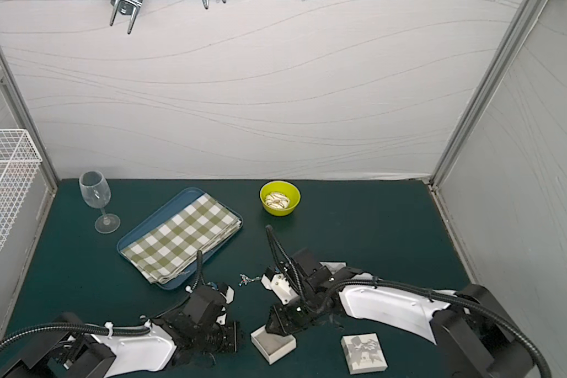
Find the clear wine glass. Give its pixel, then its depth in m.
(94, 188), 0.997 m
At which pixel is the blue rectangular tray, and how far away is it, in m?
(160, 218), 1.141 m
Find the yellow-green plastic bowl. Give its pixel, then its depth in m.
(292, 191), 1.162 m
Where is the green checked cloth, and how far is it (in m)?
(172, 247), 1.077 m
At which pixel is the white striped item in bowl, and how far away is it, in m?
(277, 200), 1.153 m
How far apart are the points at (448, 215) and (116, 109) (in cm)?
101.5
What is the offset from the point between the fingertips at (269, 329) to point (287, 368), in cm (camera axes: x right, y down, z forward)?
3.6, 7.9, -2.5
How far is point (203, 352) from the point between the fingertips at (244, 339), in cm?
14.8
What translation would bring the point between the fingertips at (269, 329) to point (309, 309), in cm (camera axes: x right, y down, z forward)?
6.2, -7.7, -14.1
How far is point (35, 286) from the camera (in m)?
1.016
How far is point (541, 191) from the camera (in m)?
0.862
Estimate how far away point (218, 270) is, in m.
1.069
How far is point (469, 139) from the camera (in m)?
1.121
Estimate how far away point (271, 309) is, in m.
0.814
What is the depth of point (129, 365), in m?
0.562
